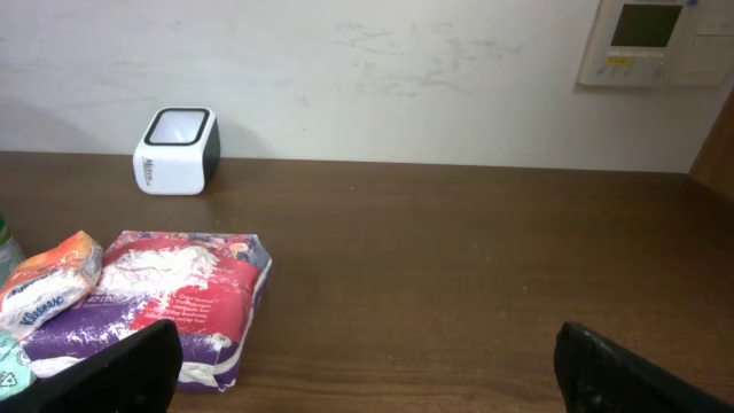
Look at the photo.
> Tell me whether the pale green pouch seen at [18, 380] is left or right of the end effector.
I'm going with left.
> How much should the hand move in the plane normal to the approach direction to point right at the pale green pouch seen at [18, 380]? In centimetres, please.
Move the gripper 22.1cm to the left and 12.9cm down.
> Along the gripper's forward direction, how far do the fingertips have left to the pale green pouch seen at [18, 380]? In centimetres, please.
9.5cm along the approach axis.
